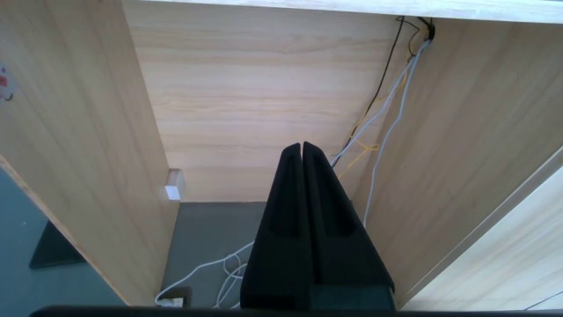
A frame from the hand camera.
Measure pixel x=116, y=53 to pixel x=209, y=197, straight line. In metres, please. 0.662
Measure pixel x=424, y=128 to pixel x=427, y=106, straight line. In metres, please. 0.055
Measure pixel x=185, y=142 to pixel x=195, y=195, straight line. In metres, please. 0.285
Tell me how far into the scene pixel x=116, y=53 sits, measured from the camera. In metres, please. 0.644
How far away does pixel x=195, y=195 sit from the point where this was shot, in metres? 1.164
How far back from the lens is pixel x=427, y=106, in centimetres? 72.9
